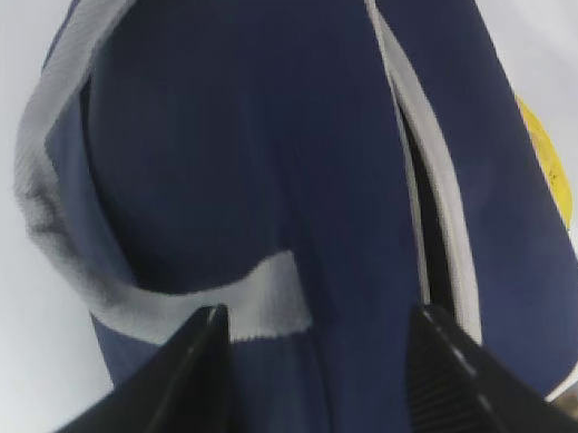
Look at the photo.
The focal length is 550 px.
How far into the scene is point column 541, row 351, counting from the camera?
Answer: About 188 millimetres.
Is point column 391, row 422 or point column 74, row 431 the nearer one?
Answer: Point column 74, row 431.
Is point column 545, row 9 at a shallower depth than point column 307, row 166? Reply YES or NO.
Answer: NO.
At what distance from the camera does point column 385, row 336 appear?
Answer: About 161 millimetres.
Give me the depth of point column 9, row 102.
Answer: About 328 millimetres.
